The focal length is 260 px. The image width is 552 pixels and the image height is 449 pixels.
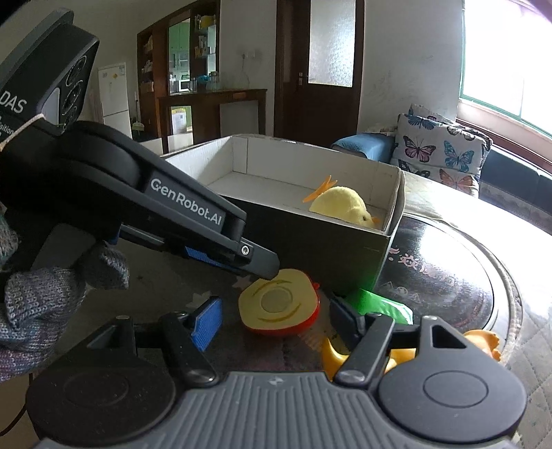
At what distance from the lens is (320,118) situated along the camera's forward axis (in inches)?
86.79

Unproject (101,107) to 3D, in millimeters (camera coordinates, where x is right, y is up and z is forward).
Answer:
(-2674, 2007, 2852)

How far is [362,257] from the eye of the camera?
18.8 cm

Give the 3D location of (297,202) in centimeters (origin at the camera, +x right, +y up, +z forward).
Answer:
(2.9, 5.0, 34.9)

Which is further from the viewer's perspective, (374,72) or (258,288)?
(374,72)

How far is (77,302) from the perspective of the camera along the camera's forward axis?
3.71 inches

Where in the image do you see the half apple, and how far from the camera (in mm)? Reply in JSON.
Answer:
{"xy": [279, 304], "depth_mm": 173}

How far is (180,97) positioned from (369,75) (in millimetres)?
1694

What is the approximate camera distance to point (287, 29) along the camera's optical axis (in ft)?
6.007

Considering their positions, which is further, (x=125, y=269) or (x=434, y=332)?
(x=125, y=269)

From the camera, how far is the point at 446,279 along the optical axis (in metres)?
0.238

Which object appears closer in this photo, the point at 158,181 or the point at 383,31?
the point at 158,181

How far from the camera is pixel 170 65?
325.3 centimetres

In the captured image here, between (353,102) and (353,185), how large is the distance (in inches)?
74.04

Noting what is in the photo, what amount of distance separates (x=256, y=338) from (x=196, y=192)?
0.419 ft

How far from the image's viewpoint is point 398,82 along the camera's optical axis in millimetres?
1486

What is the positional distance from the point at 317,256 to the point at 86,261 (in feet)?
0.542

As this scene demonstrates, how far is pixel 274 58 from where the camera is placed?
201.3cm
